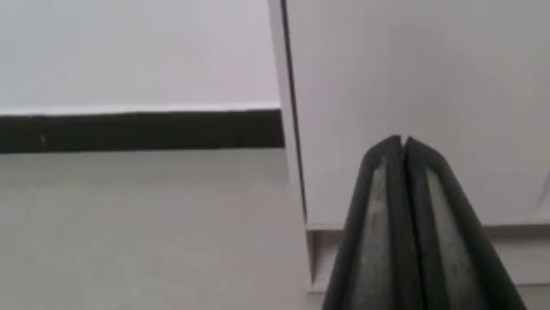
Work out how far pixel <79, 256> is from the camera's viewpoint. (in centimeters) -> Estimated at 63.8 centimeters.
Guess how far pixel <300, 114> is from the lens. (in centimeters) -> 39.9 centimeters.
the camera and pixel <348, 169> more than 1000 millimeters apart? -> No
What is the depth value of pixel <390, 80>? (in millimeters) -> It's 375 millimeters away.
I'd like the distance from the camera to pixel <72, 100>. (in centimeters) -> Estimated at 68.4 centimeters.
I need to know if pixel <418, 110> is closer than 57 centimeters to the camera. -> Yes
